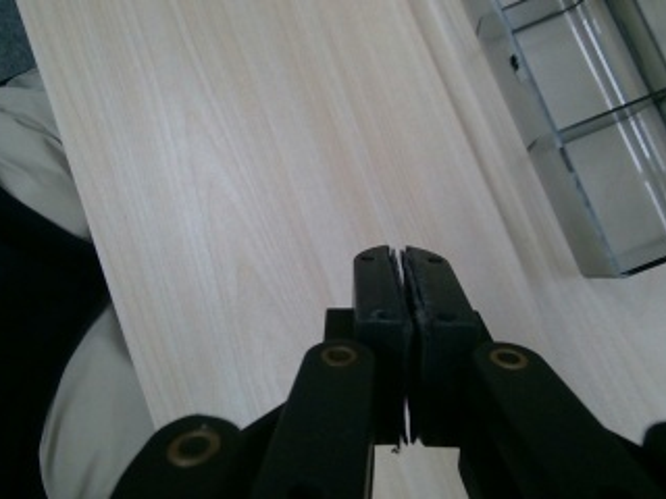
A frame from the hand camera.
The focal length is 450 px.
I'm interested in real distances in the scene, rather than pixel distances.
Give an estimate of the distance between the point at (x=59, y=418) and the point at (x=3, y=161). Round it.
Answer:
~19cm
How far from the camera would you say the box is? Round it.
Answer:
~20cm
